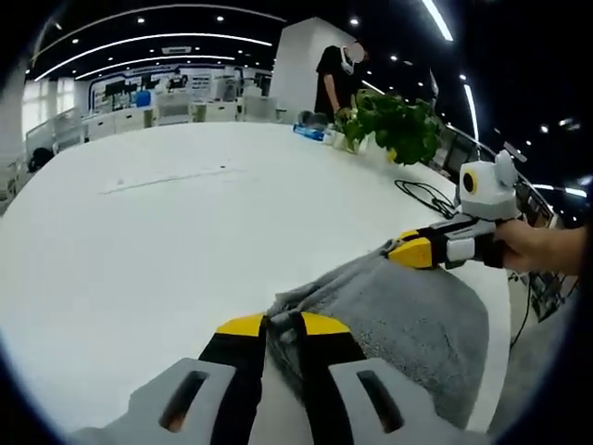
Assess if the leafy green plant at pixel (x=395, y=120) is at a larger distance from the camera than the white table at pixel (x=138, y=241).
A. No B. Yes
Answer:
B
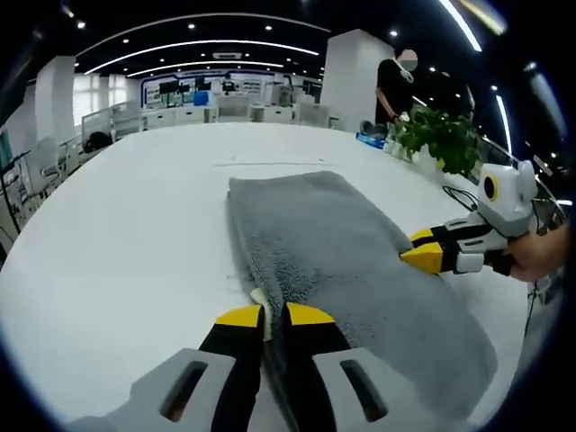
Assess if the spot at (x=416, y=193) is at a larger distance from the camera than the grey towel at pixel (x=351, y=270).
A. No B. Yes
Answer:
B
